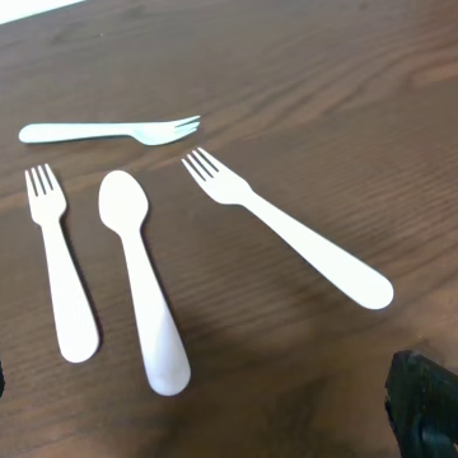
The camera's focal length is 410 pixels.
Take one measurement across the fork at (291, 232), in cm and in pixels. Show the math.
Actual size ≈ 17.0 cm
Edges: (186, 158), (388, 302)
Apparent size = √((388 − 186)² + (302 − 158)²) = 248 px
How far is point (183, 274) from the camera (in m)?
0.253
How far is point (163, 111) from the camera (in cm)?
35.8
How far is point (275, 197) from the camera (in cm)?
27.9
